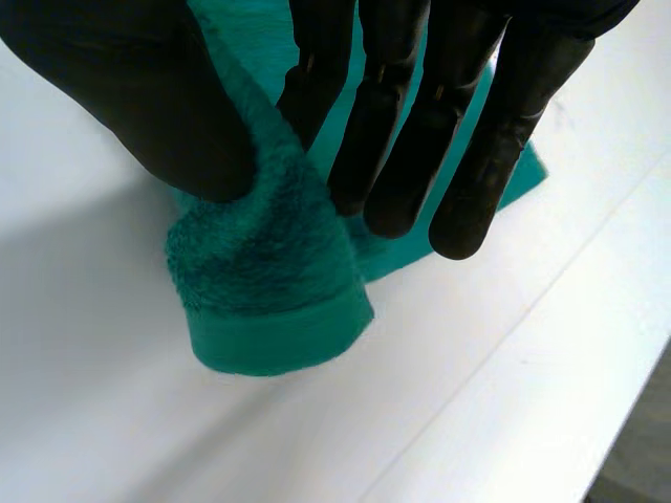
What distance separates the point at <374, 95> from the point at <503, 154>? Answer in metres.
Approximately 0.046 m
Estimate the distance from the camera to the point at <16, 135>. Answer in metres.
Approximately 0.171 m
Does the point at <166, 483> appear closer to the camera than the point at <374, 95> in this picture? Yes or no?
No
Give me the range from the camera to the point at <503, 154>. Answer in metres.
Approximately 0.116 m
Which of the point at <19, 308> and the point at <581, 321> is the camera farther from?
The point at <581, 321>
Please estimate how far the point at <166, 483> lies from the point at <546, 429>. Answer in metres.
Approximately 0.246 m
